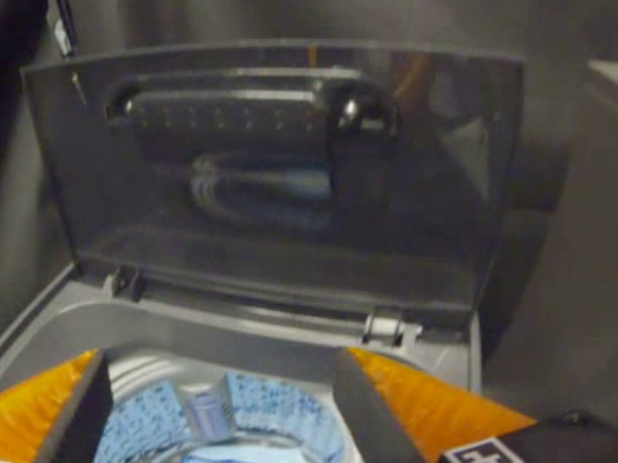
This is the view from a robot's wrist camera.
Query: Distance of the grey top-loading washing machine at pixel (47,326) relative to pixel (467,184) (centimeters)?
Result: 31.6 cm
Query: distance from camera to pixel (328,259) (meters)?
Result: 0.300 m
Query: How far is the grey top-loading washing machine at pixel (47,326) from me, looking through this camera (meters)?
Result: 0.300 m
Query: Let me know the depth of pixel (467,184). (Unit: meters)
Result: 0.253 m
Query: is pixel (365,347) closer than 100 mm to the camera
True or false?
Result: false
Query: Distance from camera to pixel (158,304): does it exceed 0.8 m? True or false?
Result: false
